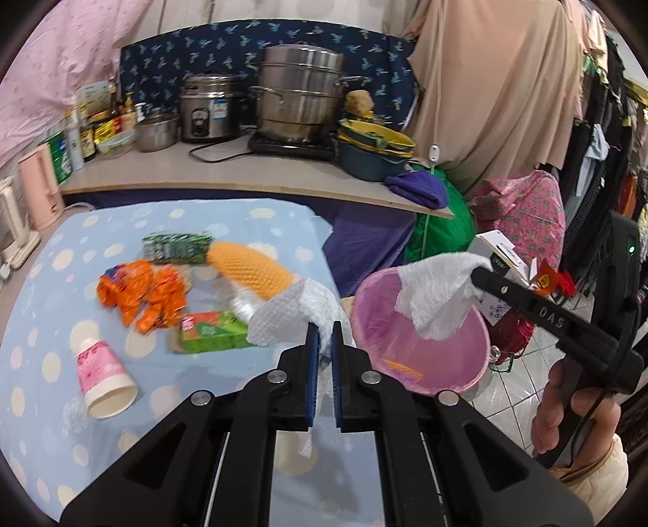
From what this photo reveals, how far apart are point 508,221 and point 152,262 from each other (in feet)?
4.397

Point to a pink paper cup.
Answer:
(103, 379)

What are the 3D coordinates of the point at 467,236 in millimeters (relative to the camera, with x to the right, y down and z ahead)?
(536, -100, 824)

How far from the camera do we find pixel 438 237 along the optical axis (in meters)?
0.809

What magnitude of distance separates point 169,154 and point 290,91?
0.450m

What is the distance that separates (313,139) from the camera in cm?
74.7

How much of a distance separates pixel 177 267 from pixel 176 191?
0.289 meters

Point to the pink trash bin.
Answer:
(421, 349)

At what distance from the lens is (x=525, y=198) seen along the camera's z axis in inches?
34.19

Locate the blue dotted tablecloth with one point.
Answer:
[49, 308]

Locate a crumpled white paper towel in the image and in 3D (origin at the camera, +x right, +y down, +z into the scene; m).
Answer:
(292, 312), at (-0.019, 0.029, 0.142)

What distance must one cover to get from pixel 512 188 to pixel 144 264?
1.237 metres

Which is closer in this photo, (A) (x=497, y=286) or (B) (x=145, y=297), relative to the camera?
(A) (x=497, y=286)

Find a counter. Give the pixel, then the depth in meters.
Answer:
[227, 174], 0.581 meters

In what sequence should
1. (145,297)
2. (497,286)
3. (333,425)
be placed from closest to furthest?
(497,286), (333,425), (145,297)

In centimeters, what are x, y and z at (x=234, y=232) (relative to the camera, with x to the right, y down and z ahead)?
(-17.2, -5.8, 45.2)

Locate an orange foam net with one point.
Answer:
[401, 367]

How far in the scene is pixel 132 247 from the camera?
1.219 feet

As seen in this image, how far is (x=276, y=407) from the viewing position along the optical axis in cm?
6.6

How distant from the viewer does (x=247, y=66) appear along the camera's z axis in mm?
765

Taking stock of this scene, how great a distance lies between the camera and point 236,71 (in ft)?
2.548

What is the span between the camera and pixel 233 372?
0.878ft

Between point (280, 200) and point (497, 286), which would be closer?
point (497, 286)
